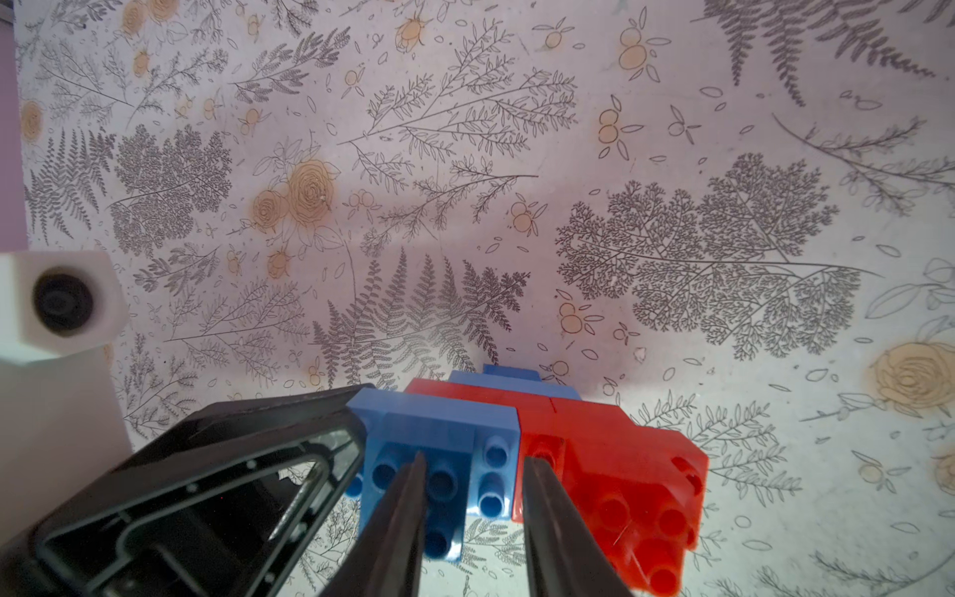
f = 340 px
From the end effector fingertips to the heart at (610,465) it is 3.8 centimetres.
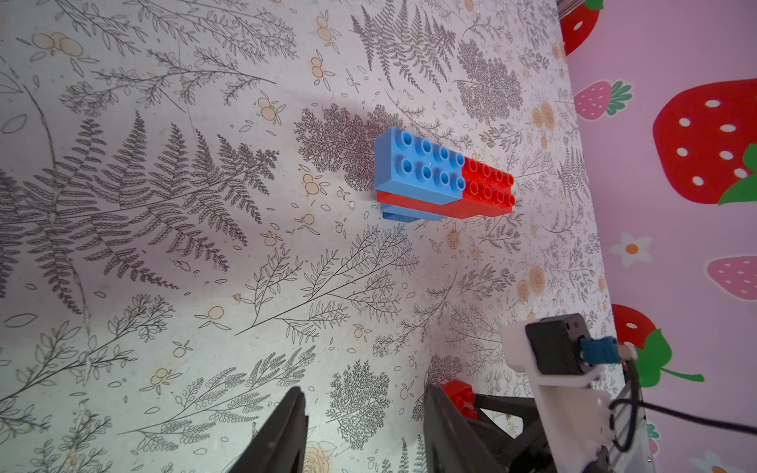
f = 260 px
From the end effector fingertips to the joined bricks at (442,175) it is 13.6 centimetres.
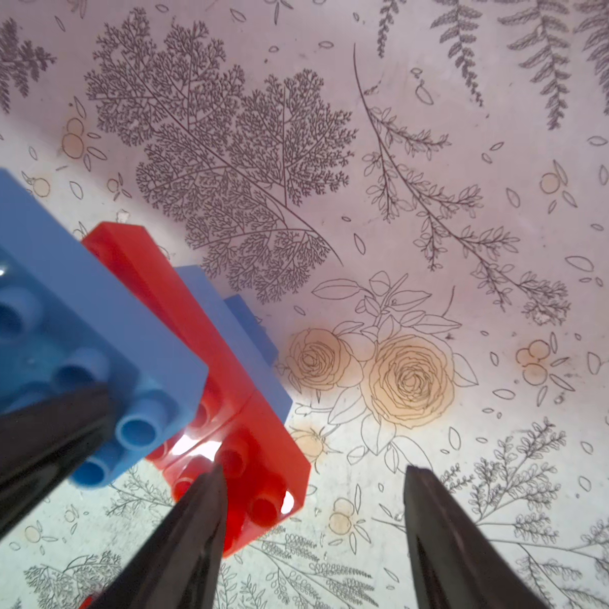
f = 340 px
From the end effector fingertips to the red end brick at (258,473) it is 2.1 centimetres.
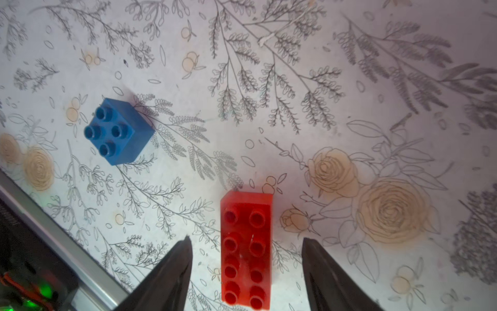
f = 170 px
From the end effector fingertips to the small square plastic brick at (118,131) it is 11.4 centimetres.
